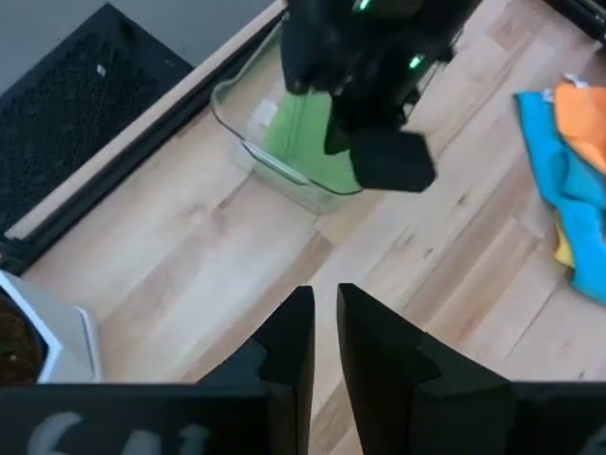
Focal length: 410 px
Operator: How far to go forward till I'm level with the green cloth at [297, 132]? Spell it out.
Robot: Forty centimetres
